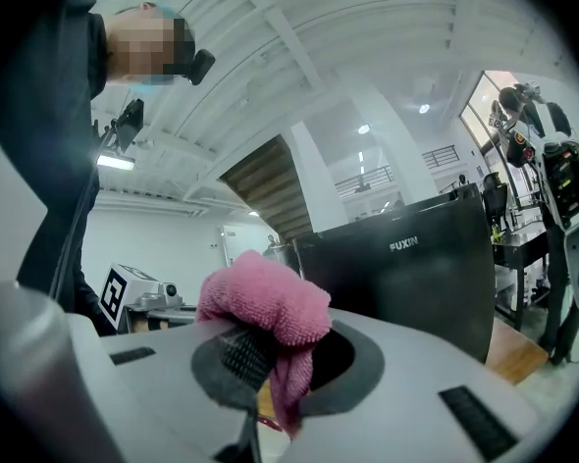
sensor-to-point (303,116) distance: 1.48 m
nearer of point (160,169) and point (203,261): Point (160,169)
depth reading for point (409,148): 0.86 m
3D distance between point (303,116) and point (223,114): 0.95 m
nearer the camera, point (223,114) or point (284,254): Point (223,114)
